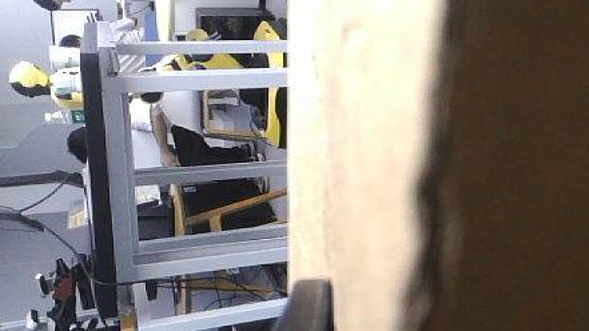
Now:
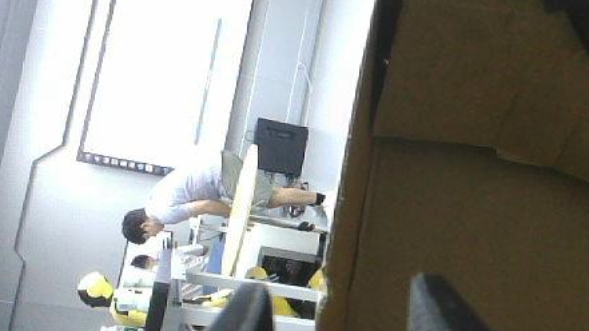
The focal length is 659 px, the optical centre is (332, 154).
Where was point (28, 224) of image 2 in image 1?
out of view
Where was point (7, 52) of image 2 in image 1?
out of view
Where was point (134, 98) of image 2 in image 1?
out of view
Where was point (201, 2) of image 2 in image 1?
out of view
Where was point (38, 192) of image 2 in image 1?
out of view
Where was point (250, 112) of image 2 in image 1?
out of view
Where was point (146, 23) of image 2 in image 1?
out of view
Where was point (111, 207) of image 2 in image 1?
out of view
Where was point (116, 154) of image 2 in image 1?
out of view
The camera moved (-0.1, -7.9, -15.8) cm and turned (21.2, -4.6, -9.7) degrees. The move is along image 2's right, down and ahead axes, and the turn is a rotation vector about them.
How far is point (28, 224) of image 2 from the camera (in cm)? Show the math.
Match in image 1: out of view, so can't triangulate
Depth by eye ≈ 588.3 cm
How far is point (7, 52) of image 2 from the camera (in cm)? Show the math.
Match in image 1: out of view, so can't triangulate
Depth by eye ≈ 551.3 cm
